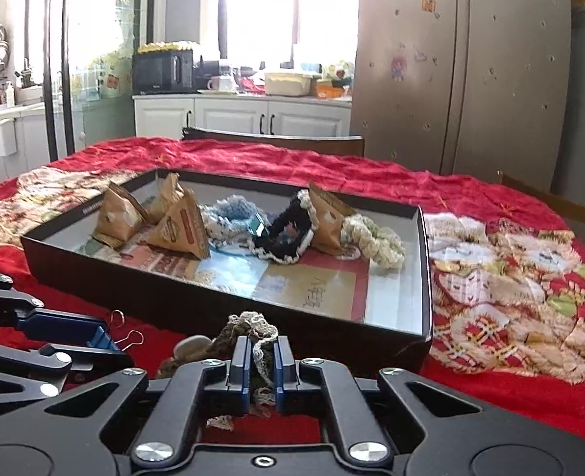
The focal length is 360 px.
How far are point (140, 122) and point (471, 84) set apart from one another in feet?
6.116

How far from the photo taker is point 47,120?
1566 mm

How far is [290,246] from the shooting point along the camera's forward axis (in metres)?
0.308

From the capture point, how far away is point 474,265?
331 millimetres

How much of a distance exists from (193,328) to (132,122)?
2326 mm

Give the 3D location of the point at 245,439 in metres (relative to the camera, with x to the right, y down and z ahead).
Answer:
(-0.021, 0.097, 0.157)

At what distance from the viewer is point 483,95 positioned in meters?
1.215

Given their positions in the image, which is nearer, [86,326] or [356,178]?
[86,326]

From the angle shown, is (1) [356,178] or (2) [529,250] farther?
(1) [356,178]

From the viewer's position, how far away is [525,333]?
0.239 m

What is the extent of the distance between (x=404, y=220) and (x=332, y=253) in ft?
0.321

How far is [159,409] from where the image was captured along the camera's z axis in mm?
65

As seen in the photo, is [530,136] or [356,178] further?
[530,136]

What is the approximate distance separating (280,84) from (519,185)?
148.3cm

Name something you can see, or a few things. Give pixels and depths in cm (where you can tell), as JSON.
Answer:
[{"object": "tray", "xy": [425, 262], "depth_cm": 26.9}, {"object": "scrunchie", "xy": [251, 335]}, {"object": "clip", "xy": [104, 338], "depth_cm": 17.7}]

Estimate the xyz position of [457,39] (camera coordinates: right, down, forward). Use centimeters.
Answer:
(64.8, -76.6, 115.9)

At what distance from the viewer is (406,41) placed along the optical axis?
48.13 inches

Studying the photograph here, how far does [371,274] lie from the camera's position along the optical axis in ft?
0.980
